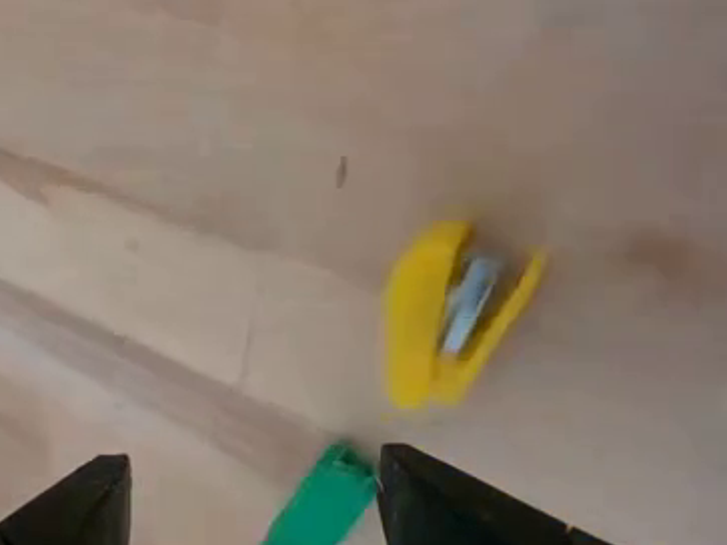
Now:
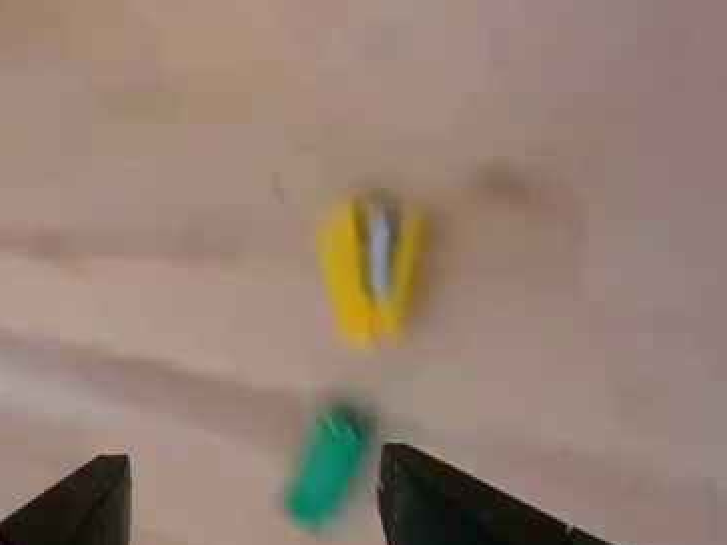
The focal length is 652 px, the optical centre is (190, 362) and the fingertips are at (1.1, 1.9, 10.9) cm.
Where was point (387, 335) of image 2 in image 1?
[444, 406]
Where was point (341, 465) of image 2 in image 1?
[345, 518]
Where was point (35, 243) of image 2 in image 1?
out of view
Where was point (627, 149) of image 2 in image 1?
out of view
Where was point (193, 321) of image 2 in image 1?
[188, 304]
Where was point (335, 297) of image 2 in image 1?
[392, 343]
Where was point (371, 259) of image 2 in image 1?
[456, 311]
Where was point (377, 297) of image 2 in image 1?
[448, 358]
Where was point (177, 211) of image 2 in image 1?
[196, 167]
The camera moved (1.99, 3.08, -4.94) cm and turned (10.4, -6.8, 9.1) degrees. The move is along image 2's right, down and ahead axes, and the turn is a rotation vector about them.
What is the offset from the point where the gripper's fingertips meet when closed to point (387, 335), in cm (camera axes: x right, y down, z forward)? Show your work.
In image 1: (444, 406)
Lens distortion: small
With the camera's turn undone = (444, 406) rotated by (-10.4, 6.8, -9.1) degrees = (559, 482)
Disparity in x = 559 − 387 = 172 px
Pixels from centre = 559 − 190 = 369 px
Depth = (focal length × move right − pixels from centre × move ahead) ÷ disparity = (652 × 1.99 − 369 × (-4.94)) ÷ 172 = (1297.48 − (-1822.86)) ÷ 172 = 3120.34 ÷ 172 = 18.1 cm
Right of the camera = (x − centre x) × depth ÷ focal length = (387 − 190) × 18.1 ÷ 652 = 5.5 cm
Down from the camera = (y − centre y) × depth ÷ focal length = (335 − 362) × 18.1 ÷ 652 = -0.7 cm
From the fingertips = (right, down, depth) − fingertips = (5.5, -0.7, 18.1) − (1.1, 1.9, 10.9) = (4.4, -2.6, 7.2) cm
Between the fingers? no
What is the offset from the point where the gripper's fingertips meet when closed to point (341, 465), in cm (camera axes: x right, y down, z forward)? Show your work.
In image 1: (345, 518)
Lens distortion: small
With the camera's turn undone = (345, 518) rotated by (-10.4, 6.8, -9.1) degrees = (477, 623)
Disparity in y = 623 − 465 = 158 px
Pixels from centre = 623 − 362 = 261 px
Depth = (focal length × move down − pixels from centre × move ahead) ÷ disparity = (652 × 3.08 − 261 × (-4.94)) ÷ 158 = (2008.16 − (-1289.34)) ÷ 158 = 3297.5 ÷ 158 = 20.9 cm
Right of the camera = (x − centre x) × depth ÷ focal length = (341 − 190) × 20.9 ÷ 652 = 4.8 cm
Down from the camera = (y − centre y) × depth ÷ focal length = (465 − 362) × 20.9 ÷ 652 = 3.3 cm
From the fingertips = (right, down, depth) − fingertips = (4.8, 3.3, 20.9) − (1.1, 1.9, 10.9) = (3.7, 1.4, 10.0) cm
Between the fingers? no
